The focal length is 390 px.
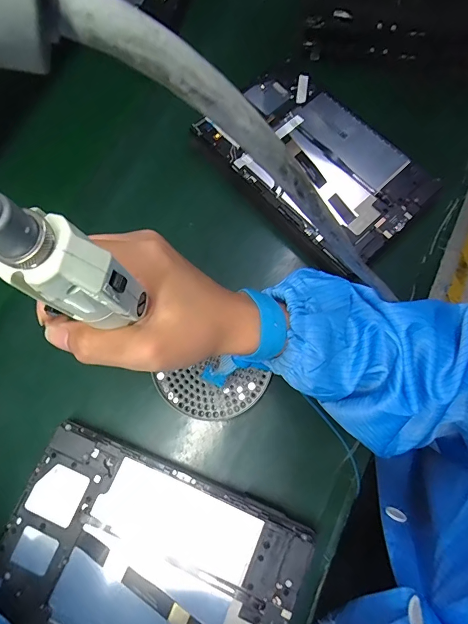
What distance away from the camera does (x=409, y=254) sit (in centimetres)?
41.4

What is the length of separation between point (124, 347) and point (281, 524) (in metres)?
0.226

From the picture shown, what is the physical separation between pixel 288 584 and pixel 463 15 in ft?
1.853

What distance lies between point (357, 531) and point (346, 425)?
1.156 feet

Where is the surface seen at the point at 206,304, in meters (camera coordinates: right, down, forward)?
(-0.016, -0.004, 0.236)

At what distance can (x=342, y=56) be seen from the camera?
469mm

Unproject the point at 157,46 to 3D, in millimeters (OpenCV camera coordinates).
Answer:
(-13, -46, 67)

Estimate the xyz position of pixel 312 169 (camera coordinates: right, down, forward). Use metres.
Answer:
(0.086, -0.156, 0.427)

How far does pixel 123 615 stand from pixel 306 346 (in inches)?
10.33

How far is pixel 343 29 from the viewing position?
45.0cm

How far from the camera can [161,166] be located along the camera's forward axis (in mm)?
472

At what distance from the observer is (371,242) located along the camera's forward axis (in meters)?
0.398

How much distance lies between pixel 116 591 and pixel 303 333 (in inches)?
10.23

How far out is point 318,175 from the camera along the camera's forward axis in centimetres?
42.3

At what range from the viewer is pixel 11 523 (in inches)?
12.96

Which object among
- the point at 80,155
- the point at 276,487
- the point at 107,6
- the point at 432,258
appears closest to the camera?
the point at 107,6

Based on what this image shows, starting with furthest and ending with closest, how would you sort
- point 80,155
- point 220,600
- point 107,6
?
point 80,155 > point 220,600 > point 107,6

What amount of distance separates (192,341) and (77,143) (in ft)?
1.256

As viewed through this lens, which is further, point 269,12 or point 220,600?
point 269,12

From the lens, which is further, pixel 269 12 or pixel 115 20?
pixel 269 12

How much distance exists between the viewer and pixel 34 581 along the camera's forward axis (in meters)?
0.317

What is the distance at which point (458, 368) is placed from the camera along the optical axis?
29.9 centimetres

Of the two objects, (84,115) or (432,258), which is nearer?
(432,258)
